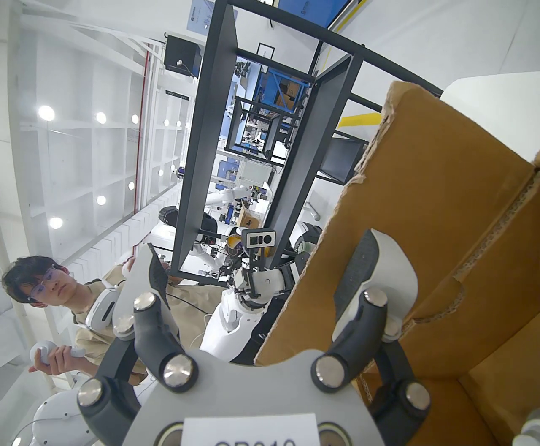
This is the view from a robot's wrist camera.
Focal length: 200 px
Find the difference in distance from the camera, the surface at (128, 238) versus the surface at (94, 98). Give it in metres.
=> 1.18 m
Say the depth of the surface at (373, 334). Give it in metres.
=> 0.06 m
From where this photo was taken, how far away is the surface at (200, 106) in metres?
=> 0.50 m
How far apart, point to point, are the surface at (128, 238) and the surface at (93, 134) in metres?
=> 2.26 m
